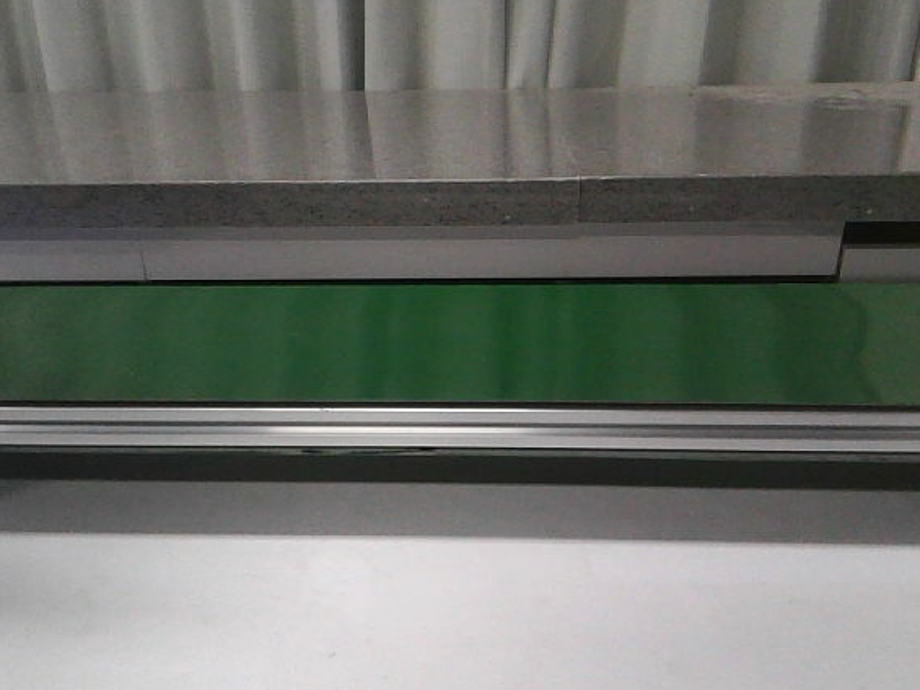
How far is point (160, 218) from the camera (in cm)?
67.0
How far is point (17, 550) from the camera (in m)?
0.371
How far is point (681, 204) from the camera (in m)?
0.644
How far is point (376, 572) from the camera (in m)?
0.357
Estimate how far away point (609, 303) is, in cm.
45.7
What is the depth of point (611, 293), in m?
0.469
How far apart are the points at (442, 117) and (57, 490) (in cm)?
96.2
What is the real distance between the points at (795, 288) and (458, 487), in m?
0.231
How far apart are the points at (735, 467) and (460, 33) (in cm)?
95.0
